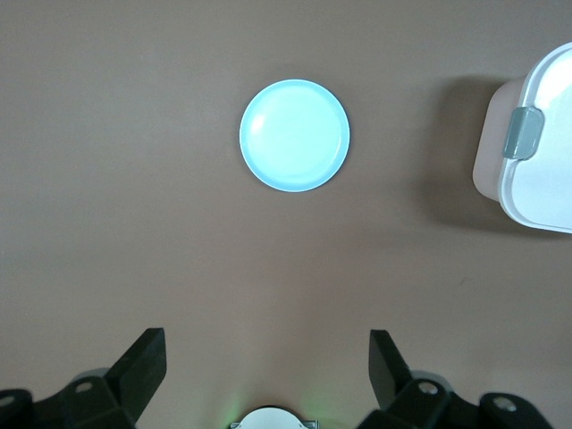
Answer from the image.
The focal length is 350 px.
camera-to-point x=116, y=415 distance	85 millimetres
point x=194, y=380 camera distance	712 millimetres
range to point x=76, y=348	705 millimetres
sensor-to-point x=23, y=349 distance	709 millimetres
